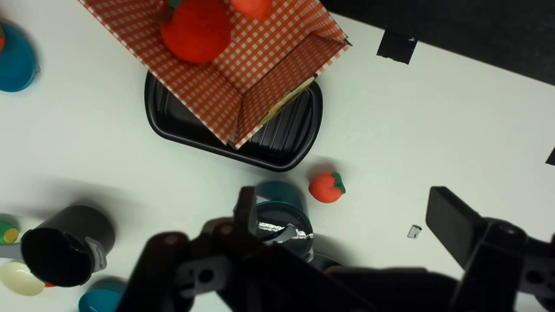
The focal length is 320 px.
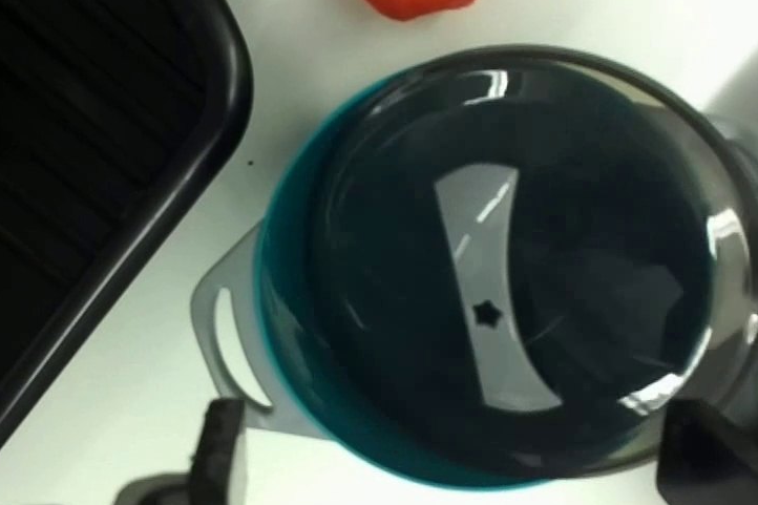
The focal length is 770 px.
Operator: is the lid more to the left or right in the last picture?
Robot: Right.
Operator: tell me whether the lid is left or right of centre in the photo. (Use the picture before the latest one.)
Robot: Left.
